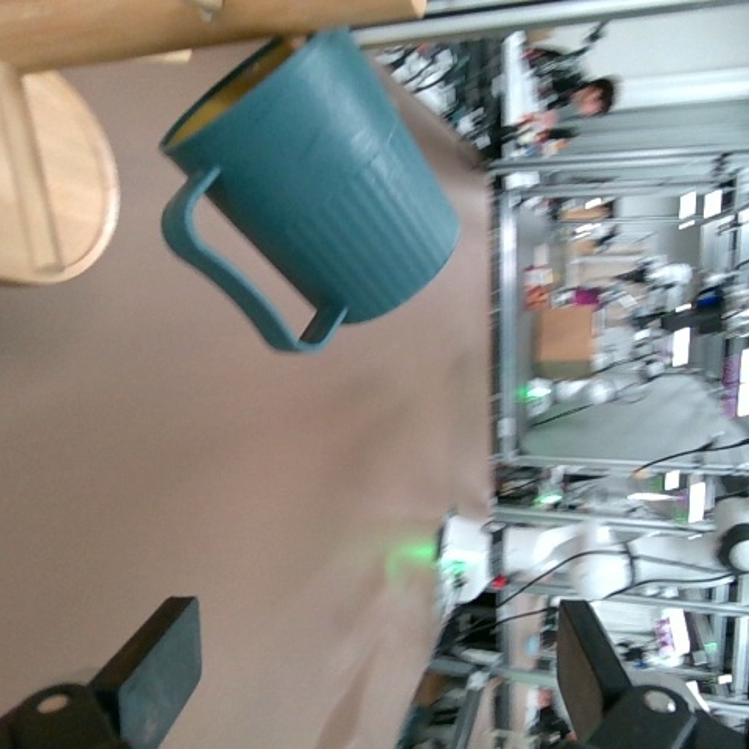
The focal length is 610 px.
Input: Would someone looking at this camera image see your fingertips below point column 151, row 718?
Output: No.
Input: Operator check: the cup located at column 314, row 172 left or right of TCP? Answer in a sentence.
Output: From the hand's current position, the cup located at column 314, row 172 is to the left.
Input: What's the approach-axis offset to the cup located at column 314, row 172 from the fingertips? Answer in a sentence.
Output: In the pointing direction, the distance still to close between the jaws and the cup located at column 314, row 172 is 0.057 m.
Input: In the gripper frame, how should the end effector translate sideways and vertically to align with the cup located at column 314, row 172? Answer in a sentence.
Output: The alignment correction needed for the cup located at column 314, row 172 in the tool frame is 0.026 m to the left and 0.130 m up.
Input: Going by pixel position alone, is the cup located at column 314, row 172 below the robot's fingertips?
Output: No.
